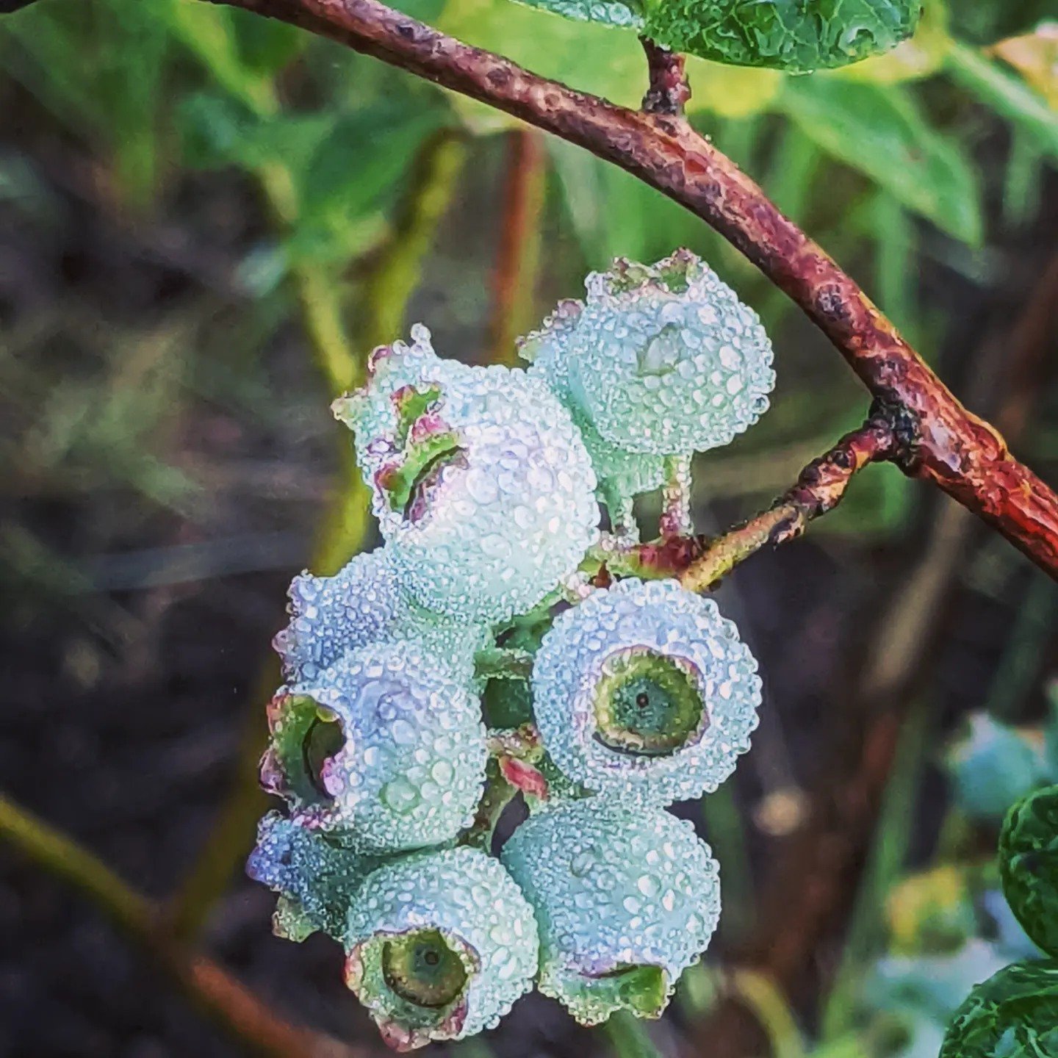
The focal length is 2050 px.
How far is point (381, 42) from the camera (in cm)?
9.8
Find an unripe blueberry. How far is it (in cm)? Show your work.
Location: (472, 480)
Opposite edges: (391, 347), (542, 596)
Apparent span = √((542 − 391)² + (596 − 347)²) = 291 px
Real span ≈ 1.3 cm
Depth = focal length × real span / apparent span = 2050 × 1.3 / 291 = 9.2 cm
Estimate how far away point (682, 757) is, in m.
0.092
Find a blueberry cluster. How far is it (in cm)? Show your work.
Location: (514, 676)
Opposite edges: (438, 1038), (616, 264)
Apparent span = √((616 − 438)² + (1038 − 264)²) = 794 px
Real span ≈ 3.6 cm
Depth = focal length × real span / apparent span = 2050 × 3.6 / 794 = 9.3 cm
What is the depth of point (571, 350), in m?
0.100
